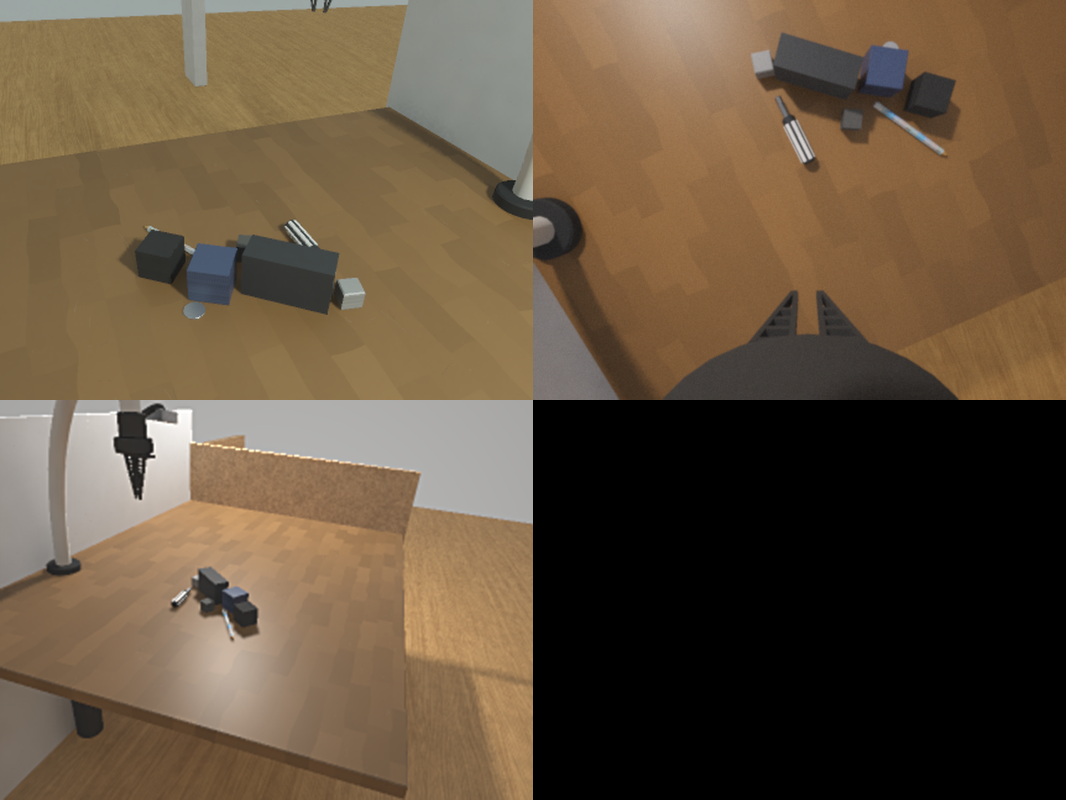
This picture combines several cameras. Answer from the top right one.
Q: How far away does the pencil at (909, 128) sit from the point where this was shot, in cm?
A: about 41.6 cm
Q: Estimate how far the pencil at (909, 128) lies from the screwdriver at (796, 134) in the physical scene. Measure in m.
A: about 0.166 m
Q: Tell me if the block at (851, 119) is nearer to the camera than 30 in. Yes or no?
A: yes
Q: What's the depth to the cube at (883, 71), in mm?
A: about 366 mm
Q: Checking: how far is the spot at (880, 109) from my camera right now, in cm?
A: about 41.2 cm
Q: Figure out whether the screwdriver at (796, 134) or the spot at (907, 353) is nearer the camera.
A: the screwdriver at (796, 134)
